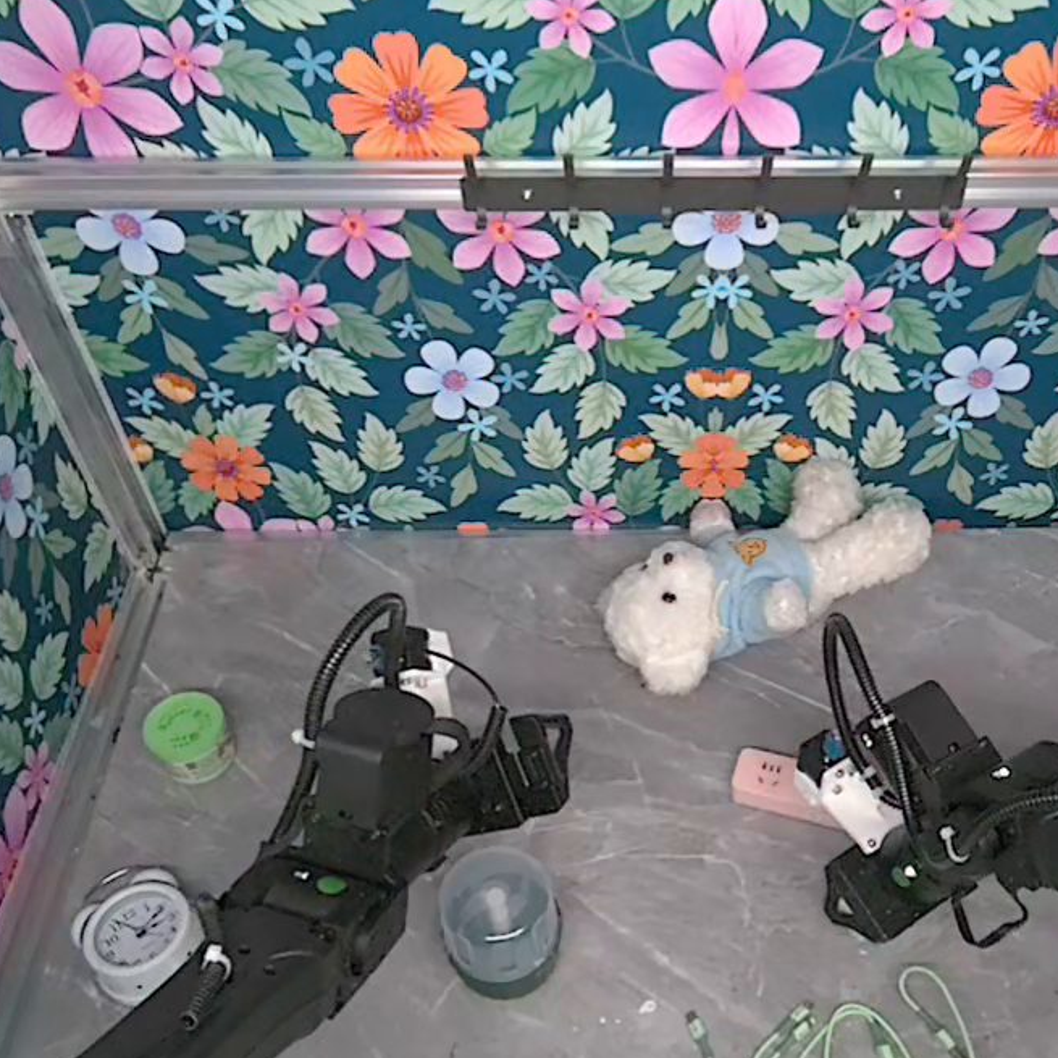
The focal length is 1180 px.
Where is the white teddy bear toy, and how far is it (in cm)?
(672, 608), 106.2 cm
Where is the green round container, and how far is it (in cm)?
(186, 730), 102.0 cm
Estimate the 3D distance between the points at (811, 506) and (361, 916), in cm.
68.8
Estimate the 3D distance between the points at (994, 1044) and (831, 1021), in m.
0.124
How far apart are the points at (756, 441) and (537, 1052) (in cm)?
61.2
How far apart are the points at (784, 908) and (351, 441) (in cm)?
61.9
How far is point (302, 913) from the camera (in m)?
0.612
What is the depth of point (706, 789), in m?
1.039
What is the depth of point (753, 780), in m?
1.013
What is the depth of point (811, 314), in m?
1.072
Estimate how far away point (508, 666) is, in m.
1.132
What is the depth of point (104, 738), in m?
1.093
